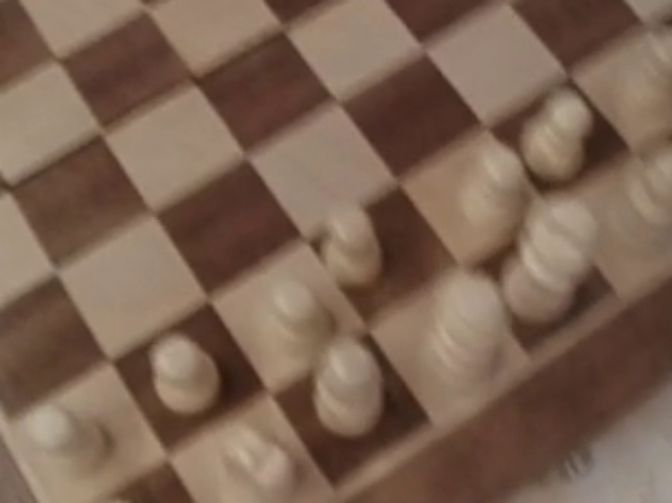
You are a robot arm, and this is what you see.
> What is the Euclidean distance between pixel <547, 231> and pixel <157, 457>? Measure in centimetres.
About 11.3 cm, straight-line.
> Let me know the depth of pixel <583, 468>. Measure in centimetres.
Close to 30.5 cm.
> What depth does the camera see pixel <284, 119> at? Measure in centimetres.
Maybe 31.4 cm.
